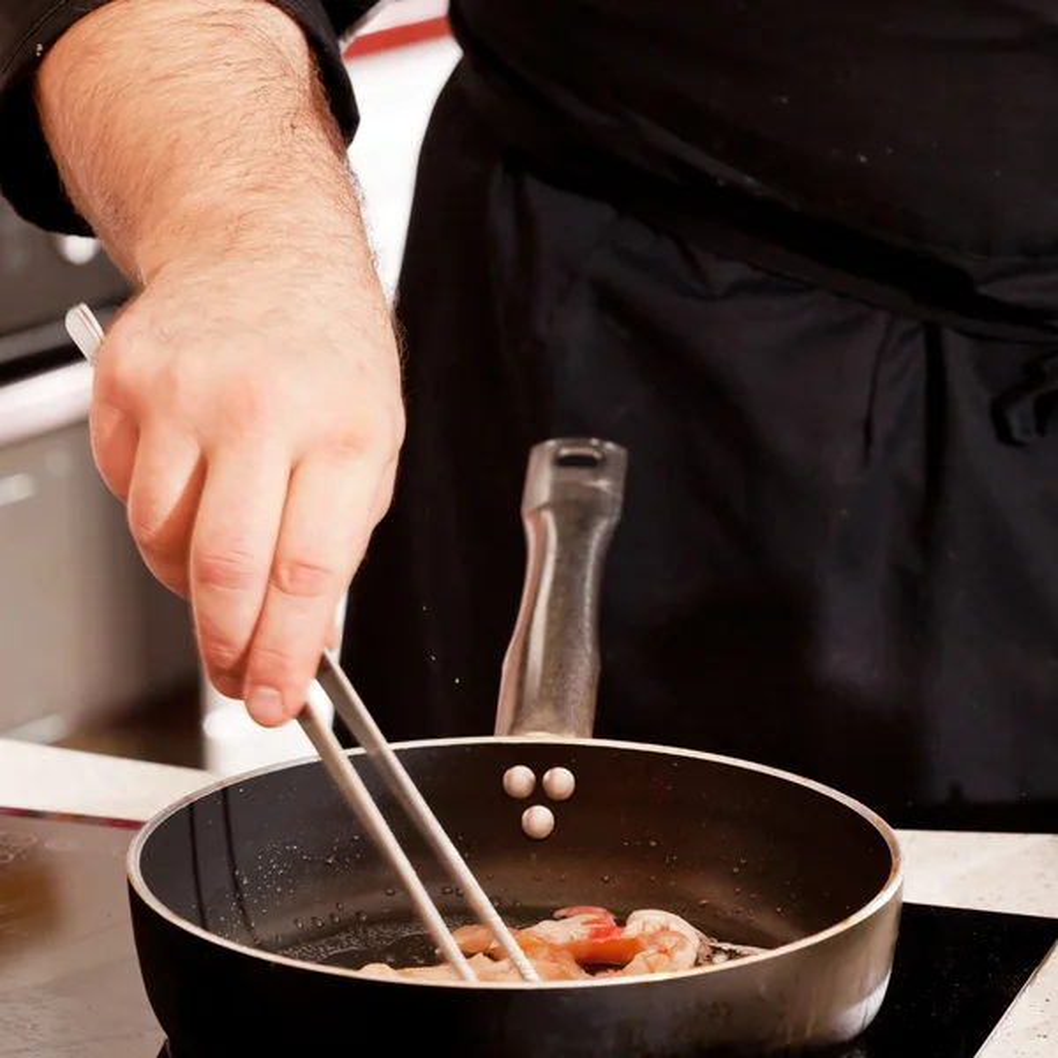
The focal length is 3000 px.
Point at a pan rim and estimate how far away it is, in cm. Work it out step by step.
Pixel: (522, 984)
Opposite edges: (126, 868), (903, 863)
Size in the image = √((903 - 126)² + (868 - 863)²) = 777 px
Actual size ≈ 22.8 cm
Depth = focal length · actual size / size in the image = 3000 · 22.8 / 777 = 88.0 cm
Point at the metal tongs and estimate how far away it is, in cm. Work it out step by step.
Pixel: (388, 771)
Opposite edges: (71, 311), (526, 977)
Size in the image = √((526 - 71)² + (977 - 311)²) = 807 px
Actual size ≈ 24.9 cm
Depth = focal length · actual size / size in the image = 3000 · 24.9 / 807 = 92.6 cm
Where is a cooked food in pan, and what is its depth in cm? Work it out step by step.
Pixel: (584, 947)
Opposite edges: (362, 968), (760, 951)
Size in the image = √((760 - 362)² + (968 - 951)²) = 398 px
Actual size ≈ 12.9 cm
Depth = focal length · actual size / size in the image = 3000 · 12.9 / 398 = 97.2 cm
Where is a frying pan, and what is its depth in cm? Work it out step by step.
Pixel: (616, 847)
Opposite edges: (134, 905), (891, 831)
Size in the image = √((891 - 134)² + (905 - 831)²) = 761 px
Actual size ≈ 25.4 cm
Depth = focal length · actual size / size in the image = 3000 · 25.4 / 761 = 100.1 cm
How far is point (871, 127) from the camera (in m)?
1.256
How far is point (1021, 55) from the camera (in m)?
1.237
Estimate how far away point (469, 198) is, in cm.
136.6
